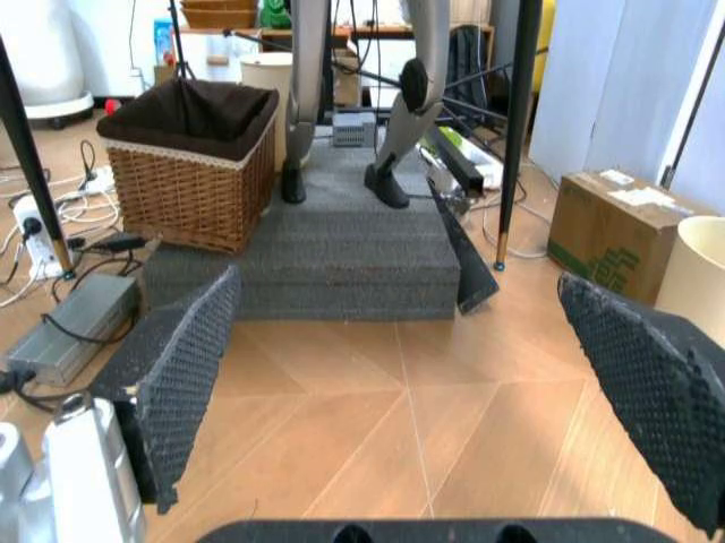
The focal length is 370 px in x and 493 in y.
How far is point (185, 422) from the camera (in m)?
0.085
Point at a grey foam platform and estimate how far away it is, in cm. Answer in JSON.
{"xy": [341, 255], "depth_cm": 91.8}
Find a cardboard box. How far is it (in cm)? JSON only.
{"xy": [615, 221], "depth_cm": 92.4}
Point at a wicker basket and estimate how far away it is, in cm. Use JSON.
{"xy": [179, 197], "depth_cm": 85.3}
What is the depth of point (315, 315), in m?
0.916
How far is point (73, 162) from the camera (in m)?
1.676
